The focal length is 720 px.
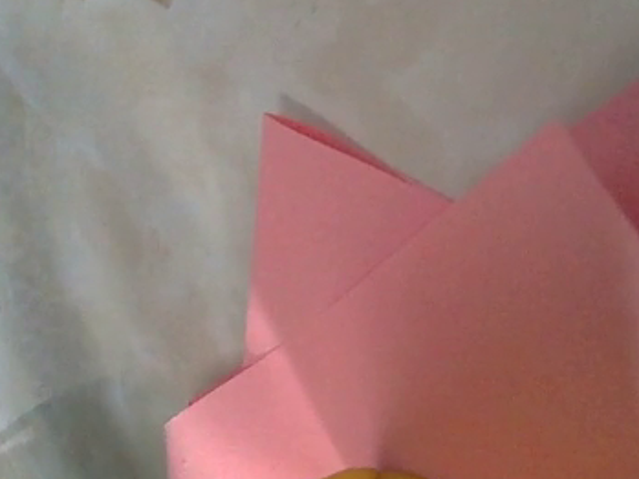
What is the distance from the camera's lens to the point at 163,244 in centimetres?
12.2

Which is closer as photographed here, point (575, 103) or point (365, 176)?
point (575, 103)

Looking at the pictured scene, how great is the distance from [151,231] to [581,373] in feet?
0.263

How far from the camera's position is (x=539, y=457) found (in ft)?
0.235

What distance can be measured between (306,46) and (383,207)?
2.1 cm

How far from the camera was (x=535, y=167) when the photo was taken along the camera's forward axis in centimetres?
6.4

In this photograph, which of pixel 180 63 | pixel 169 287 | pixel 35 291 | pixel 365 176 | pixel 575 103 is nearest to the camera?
pixel 575 103

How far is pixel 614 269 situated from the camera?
61 mm

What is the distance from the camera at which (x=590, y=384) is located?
2.57 inches

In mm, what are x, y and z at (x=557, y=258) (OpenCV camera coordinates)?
(22, 2, 65)

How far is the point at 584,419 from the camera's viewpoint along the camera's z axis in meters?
0.067

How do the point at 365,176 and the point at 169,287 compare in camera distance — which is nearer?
the point at 365,176

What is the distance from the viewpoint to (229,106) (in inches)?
3.83

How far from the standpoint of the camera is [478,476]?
0.257ft

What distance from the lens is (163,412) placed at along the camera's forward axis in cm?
14.0

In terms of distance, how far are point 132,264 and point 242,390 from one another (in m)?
0.036

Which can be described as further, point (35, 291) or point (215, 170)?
point (35, 291)

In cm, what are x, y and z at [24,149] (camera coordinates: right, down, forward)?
(-6.3, -1.9, 15.9)

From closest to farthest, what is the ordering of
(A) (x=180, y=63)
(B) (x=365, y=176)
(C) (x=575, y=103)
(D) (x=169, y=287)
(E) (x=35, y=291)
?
1. (C) (x=575, y=103)
2. (B) (x=365, y=176)
3. (A) (x=180, y=63)
4. (D) (x=169, y=287)
5. (E) (x=35, y=291)

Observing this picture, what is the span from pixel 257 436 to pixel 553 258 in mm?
65

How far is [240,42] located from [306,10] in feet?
0.045

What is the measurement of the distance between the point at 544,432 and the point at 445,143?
3.1 cm

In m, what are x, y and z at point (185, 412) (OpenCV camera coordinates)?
(-0.023, 0.030, 0.129)
